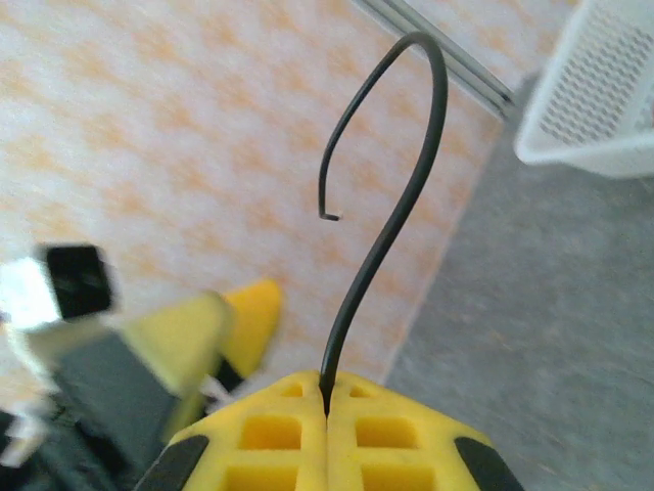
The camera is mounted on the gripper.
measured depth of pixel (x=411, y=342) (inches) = 24.0
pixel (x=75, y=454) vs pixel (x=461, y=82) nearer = pixel (x=75, y=454)
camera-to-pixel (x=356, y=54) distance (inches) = 26.0
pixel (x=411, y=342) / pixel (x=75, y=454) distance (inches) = 19.9
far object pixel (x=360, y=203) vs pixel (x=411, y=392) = pixel (x=360, y=203)
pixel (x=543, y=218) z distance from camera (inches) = 19.5
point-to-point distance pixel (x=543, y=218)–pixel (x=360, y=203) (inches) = 11.2
